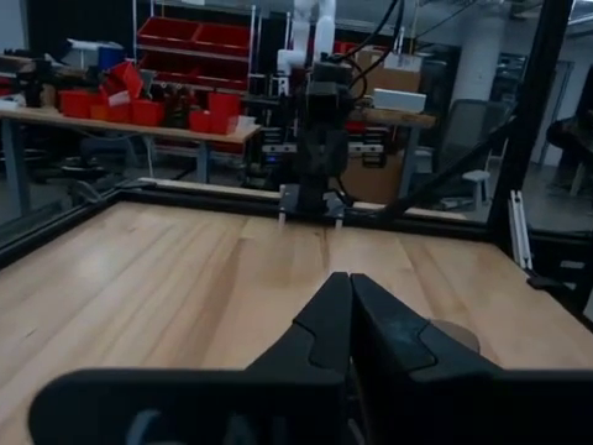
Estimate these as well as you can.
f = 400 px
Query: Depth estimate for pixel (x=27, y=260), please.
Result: roughly 53.4 cm
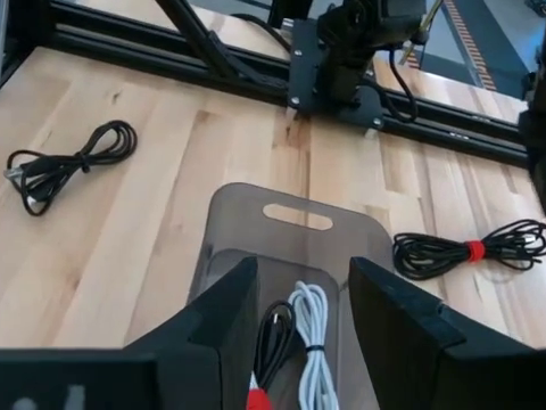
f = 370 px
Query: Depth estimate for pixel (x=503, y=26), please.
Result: roughly 297.7 cm
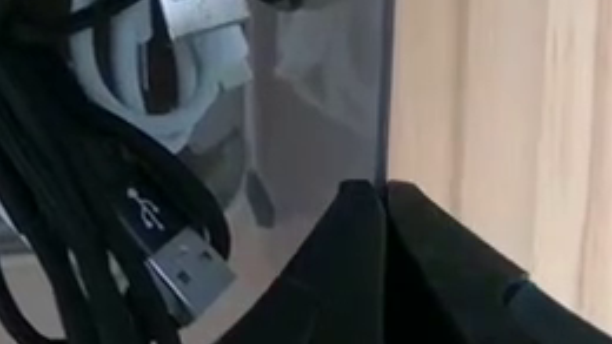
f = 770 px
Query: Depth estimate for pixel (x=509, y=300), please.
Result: roughly 7.1 cm
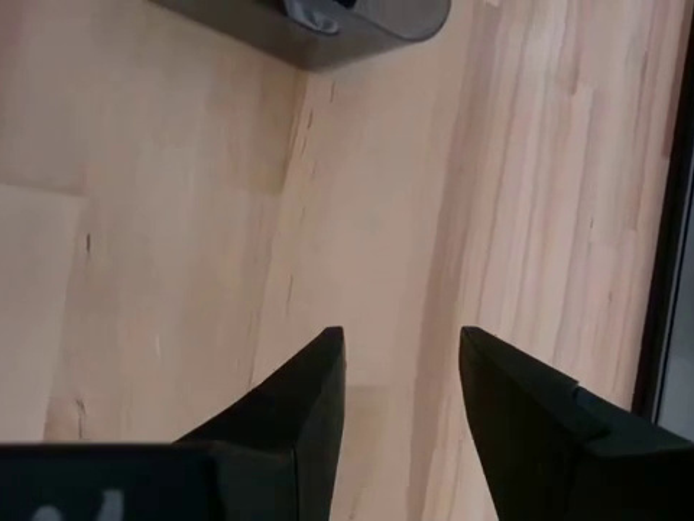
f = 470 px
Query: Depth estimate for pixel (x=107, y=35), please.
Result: roughly 21.4 cm
